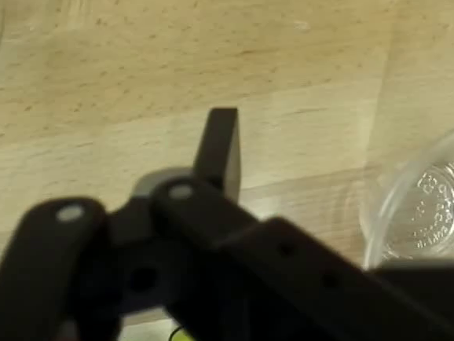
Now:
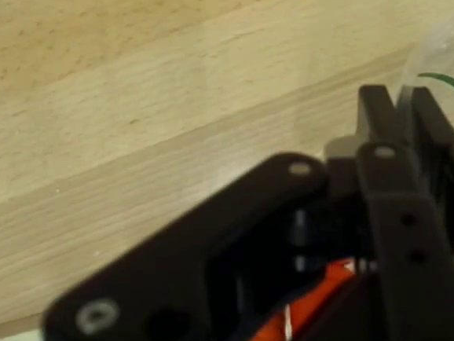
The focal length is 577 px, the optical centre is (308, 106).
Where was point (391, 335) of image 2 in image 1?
on the gripper
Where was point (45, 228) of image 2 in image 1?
hidden
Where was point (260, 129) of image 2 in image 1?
[304, 200]
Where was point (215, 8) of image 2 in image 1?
[285, 82]
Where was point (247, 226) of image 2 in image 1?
on the gripper
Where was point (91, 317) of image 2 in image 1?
on the gripper
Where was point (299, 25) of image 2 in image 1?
[360, 111]
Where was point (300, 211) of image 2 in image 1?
on the gripper
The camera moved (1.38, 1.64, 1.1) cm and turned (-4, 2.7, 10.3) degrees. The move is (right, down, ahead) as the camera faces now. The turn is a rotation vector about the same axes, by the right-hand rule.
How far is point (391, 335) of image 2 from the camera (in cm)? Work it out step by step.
In image 1: it moves with the camera, so can't triangulate
Estimated depth ≈ 7.0 cm
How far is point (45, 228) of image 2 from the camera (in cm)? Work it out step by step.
In image 1: hidden, so can't triangulate
Estimated depth ≈ 28.4 cm
